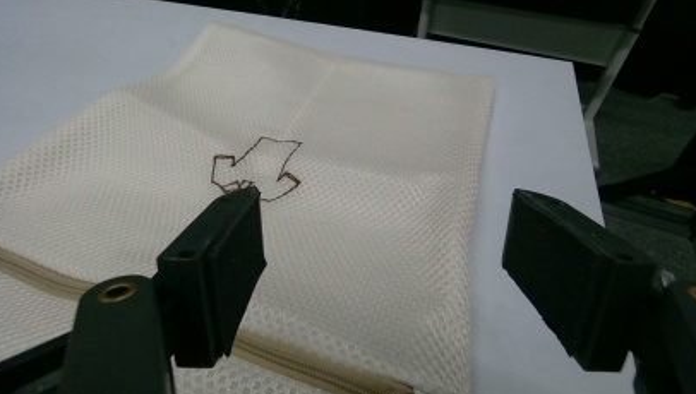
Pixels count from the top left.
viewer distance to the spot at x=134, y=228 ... 209 mm.
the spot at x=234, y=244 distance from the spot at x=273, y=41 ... 355 mm.
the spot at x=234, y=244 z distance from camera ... 81 mm.
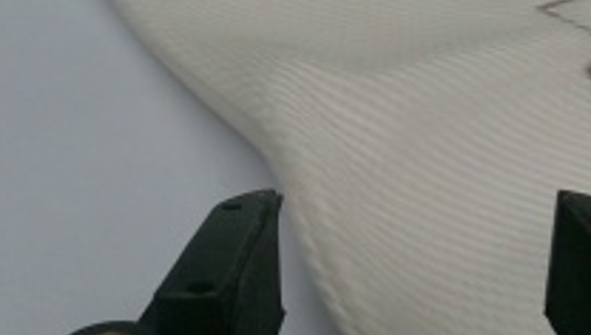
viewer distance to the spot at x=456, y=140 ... 190 mm.
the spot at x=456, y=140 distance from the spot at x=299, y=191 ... 54 mm.
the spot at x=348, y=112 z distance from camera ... 193 mm.
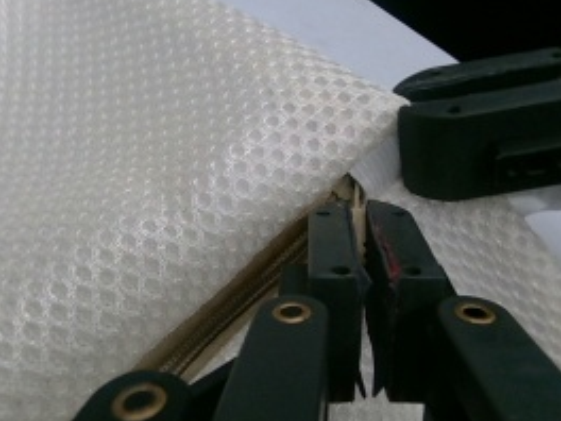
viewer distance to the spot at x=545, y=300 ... 115 mm.
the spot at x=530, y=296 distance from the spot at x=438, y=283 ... 61 mm.
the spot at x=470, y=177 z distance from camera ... 106 mm.
